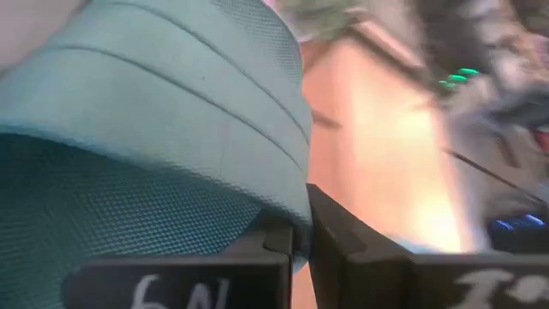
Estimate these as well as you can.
The estimated depth of pixel [473, 262] from the camera is 3 cm.
For pixel [137, 107] versus pixel [377, 220], the deeper object is pixel [377, 220].
Of pixel [335, 43] and pixel [340, 137], the more remote from the camera is pixel [335, 43].
The range from the camera to pixel [288, 206] is 8 cm.
The distance of pixel [53, 83] from pixel [335, 43] is about 64 cm.
The z-distance from the camera to pixel [53, 83] is 6 cm.
The distance from pixel [377, 220] to pixel [473, 262] is 48 cm.
